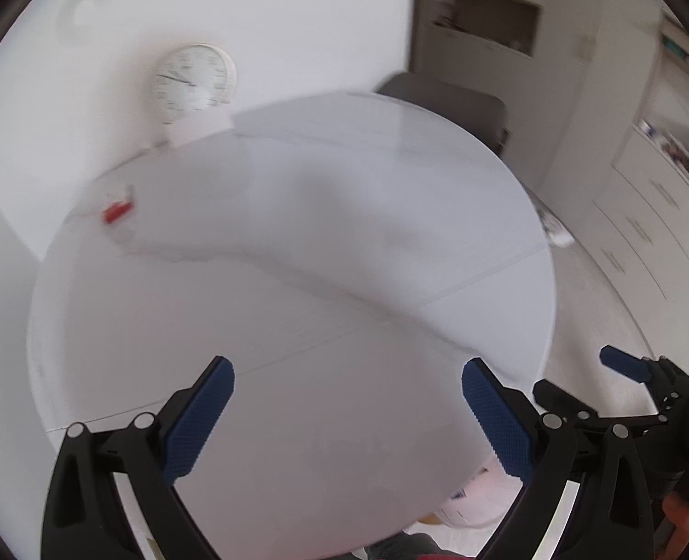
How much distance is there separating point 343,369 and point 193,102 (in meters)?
0.781

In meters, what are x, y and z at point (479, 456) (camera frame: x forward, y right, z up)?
(0.251, 0.153, -0.200)

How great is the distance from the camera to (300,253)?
41.6cm

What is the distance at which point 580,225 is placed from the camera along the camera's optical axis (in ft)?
4.382

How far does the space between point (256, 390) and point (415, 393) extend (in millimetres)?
185

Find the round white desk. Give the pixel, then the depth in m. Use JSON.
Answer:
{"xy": [307, 244], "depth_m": 0.426}

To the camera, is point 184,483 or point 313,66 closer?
point 184,483

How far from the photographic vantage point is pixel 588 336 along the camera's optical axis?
3.463ft

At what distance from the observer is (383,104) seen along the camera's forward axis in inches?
29.67

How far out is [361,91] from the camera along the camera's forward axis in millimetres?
827

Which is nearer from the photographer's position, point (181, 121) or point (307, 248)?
point (307, 248)

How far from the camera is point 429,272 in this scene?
39.3 cm

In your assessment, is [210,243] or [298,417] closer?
[298,417]

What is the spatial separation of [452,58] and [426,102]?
1659 mm

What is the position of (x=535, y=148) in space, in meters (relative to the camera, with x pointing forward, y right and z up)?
(1.446, 1.286, 0.895)

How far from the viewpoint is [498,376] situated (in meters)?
0.303

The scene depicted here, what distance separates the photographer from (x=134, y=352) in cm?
32.3

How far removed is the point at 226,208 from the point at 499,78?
81.50 inches
